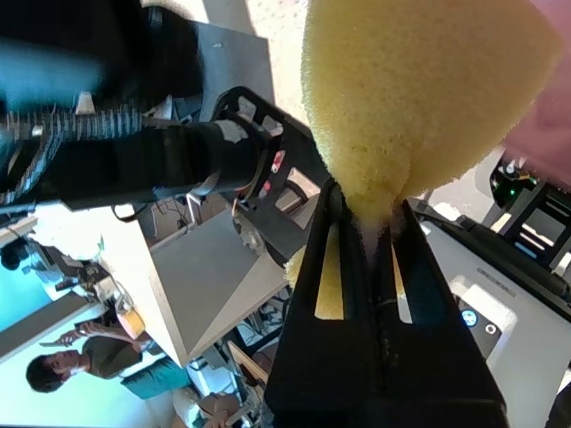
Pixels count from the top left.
Between the surface at (280, 216) and the surface at (457, 241), the more distant from the lens is the surface at (280, 216).
Between the surface at (502, 328) and the surface at (501, 191), the more distant from the lens is the surface at (501, 191).
Between the surface at (292, 345) and the surface at (107, 180), the more distant from the lens is the surface at (107, 180).
Straight-line distance, the surface at (292, 345) to the surface at (107, 180): 36cm.
The surface at (449, 254) has a depth from the camera of 44cm.
The surface at (502, 328) lies at a distance from the surface at (457, 241) of about 11cm.
